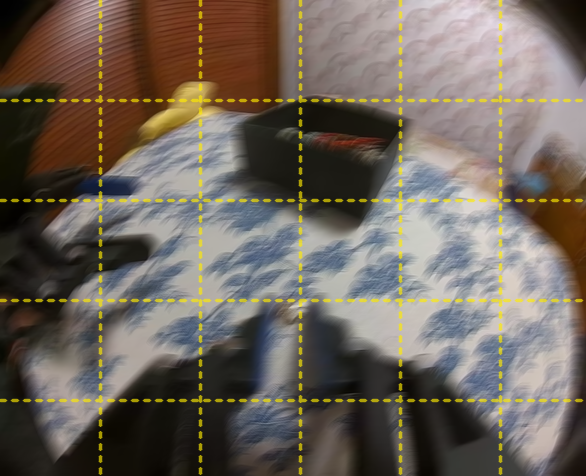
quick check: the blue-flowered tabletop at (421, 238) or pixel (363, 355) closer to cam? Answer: pixel (363, 355)
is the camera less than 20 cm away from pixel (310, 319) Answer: Yes.
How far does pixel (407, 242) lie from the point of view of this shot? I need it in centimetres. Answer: 16.1
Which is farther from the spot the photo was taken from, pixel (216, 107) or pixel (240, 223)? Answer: pixel (216, 107)
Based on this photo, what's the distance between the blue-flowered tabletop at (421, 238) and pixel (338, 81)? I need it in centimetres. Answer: 212.2
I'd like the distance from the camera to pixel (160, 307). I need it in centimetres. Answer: 13.0
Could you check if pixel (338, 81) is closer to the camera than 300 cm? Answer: Yes.
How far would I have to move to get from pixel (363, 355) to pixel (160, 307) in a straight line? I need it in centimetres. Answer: 12.8
